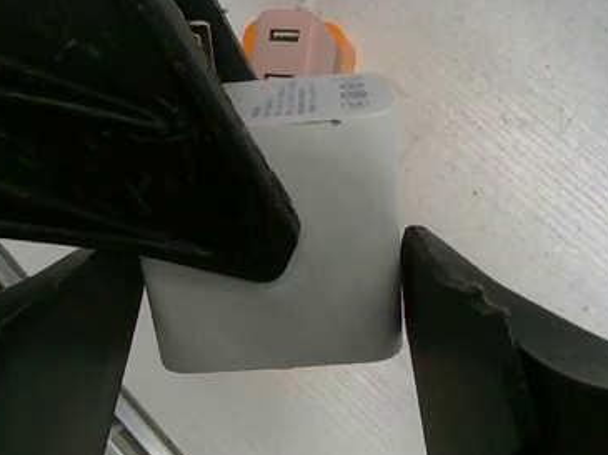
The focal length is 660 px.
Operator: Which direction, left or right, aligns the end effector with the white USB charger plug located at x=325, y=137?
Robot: Should be right.
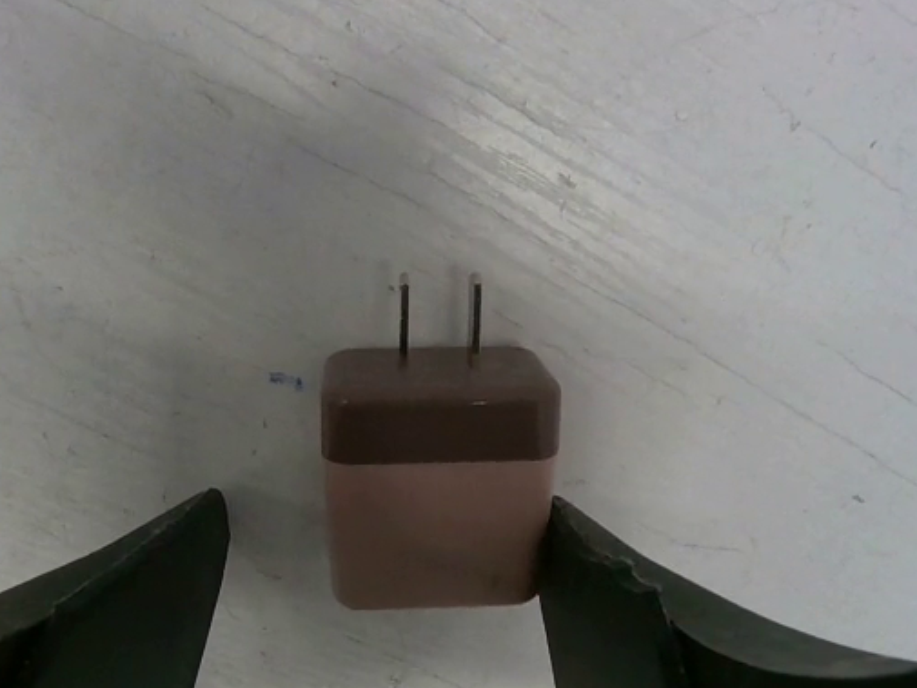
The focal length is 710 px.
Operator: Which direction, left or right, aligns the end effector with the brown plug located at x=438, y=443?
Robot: Should be right.
